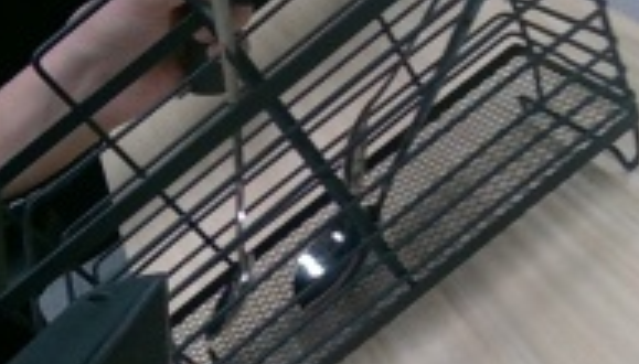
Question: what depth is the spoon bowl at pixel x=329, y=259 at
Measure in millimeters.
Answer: 280 mm

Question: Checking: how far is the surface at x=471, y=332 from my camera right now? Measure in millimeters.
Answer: 268 mm

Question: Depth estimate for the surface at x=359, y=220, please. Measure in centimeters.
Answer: 23.2 cm

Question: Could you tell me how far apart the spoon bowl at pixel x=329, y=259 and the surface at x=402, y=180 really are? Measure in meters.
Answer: 0.079 m

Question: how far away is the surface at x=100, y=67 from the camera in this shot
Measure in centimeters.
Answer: 40.9 cm

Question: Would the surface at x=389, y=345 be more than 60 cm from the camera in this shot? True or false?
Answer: false

